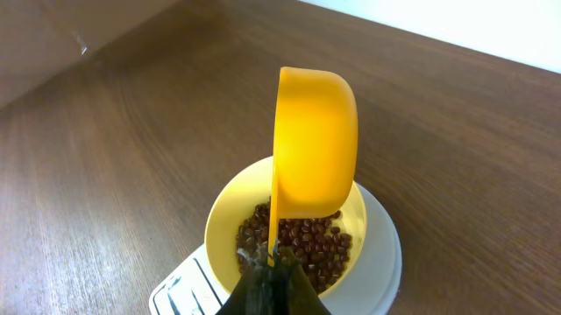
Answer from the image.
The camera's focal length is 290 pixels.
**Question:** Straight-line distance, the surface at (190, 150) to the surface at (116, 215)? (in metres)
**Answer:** 0.127m

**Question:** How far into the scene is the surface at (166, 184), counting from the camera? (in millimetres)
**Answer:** 380mm

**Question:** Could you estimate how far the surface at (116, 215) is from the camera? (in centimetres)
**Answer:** 37.0cm

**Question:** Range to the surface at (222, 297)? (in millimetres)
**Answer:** 245mm

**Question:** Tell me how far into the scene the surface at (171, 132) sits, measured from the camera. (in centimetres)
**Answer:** 44.6cm

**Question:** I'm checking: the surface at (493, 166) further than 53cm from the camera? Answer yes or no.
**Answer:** no

